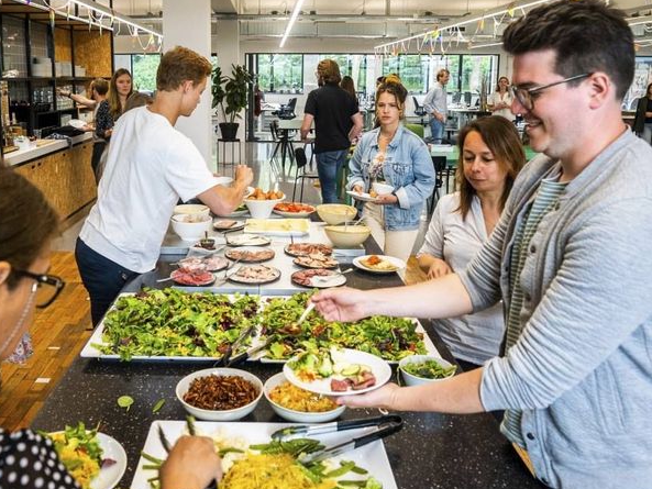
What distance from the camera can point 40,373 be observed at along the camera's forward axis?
174 inches

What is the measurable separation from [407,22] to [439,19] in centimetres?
250

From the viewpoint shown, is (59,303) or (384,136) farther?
(59,303)

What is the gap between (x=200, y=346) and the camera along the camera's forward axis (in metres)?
2.14

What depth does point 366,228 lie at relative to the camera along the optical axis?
348 centimetres

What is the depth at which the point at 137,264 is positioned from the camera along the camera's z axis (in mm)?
3182

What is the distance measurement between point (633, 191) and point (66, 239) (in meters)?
7.66

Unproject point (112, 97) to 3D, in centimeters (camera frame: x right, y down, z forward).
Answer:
(-268, -185, 935)

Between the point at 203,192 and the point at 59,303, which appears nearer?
the point at 203,192

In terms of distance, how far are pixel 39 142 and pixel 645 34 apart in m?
15.9

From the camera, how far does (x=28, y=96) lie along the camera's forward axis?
10234mm

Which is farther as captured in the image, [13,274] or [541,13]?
[541,13]

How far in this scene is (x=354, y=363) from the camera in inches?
76.3

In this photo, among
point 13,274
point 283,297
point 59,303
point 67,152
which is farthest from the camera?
point 67,152

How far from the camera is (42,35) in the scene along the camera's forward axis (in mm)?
11752

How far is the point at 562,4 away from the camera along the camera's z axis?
4.85 ft

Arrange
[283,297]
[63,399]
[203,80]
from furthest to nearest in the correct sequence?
[203,80] > [283,297] > [63,399]

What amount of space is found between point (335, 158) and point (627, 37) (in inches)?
278

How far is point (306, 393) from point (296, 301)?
76 cm

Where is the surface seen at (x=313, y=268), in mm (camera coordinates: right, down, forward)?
(-51, 103, 3095)

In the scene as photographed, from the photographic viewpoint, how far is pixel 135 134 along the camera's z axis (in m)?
3.13

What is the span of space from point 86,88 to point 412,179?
32.0 ft

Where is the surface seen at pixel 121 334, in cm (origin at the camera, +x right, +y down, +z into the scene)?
(-60, 26, 214)
